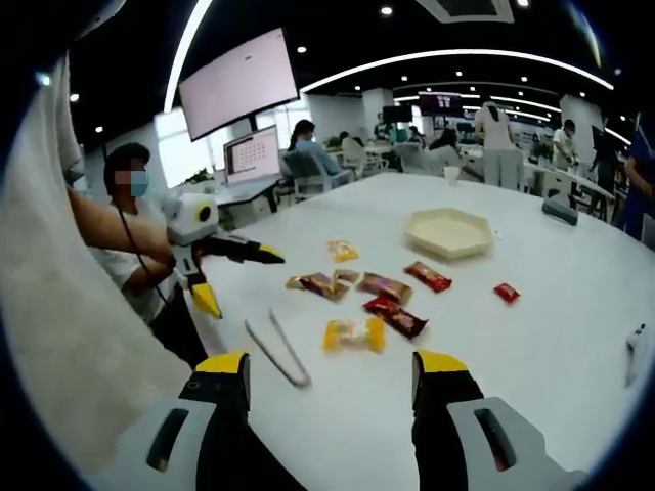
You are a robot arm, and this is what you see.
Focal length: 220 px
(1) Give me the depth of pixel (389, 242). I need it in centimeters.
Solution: 46.5 centimeters or so.
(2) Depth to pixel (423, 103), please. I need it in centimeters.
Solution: Pixel (423, 103) sits about 221.1 centimeters away.
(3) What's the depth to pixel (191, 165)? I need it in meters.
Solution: 3.479 meters or so.
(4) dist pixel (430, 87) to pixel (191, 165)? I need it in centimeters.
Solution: I get 634.6 centimeters.
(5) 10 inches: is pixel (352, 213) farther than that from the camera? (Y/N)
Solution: Y
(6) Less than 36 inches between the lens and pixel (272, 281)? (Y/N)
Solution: Y
